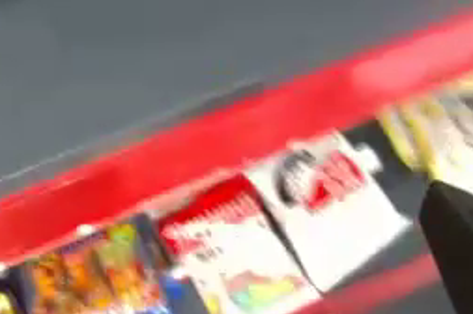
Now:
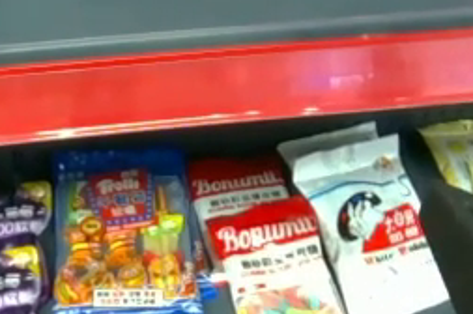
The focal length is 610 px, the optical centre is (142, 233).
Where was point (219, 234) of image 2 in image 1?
[167, 233]
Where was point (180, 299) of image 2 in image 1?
[149, 309]
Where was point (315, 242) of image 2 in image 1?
[259, 215]
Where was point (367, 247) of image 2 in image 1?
[310, 207]
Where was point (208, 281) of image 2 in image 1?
[172, 279]
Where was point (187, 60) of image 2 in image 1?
[54, 190]
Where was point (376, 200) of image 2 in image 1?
[309, 158]
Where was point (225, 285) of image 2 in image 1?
[188, 279]
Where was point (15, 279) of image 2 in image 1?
out of view
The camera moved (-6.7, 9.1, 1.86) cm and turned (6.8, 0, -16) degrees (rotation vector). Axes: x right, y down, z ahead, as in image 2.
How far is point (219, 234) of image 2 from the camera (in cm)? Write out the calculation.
Same point in image 1: (167, 233)
Lens distortion: small
With the camera's turn undone = (167, 233) rotated by (-6.8, 0, 16) degrees = (156, 312)
Disparity in y = 312 - 234 = 78 px
Pixels from centre = 312 - 233 = 79 px
Depth = (focal length · move down - pixels from centre · move ahead) / disparity = (610 · 9.1 - 79 · 1.86) / 78 = (5551 - 146.94) / 78 = 5404.06 / 78 = 69.3 cm
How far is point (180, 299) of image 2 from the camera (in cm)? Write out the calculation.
Same point in image 1: (149, 309)
Lens distortion: small
With the camera's turn undone = (149, 309) rotated by (-6.8, 0, 16) degrees = (117, 382)
Disparity in y = 382 - 299 = 83 px
Pixels from centre = 382 - 233 = 149 px
Depth = (focal length · move down - pixels from centre · move ahead) / disparity = (610 · 9.1 - 149 · 1.86) / 83 = (5551 - 277.14) / 83 = 5273.86 / 83 = 63.5 cm
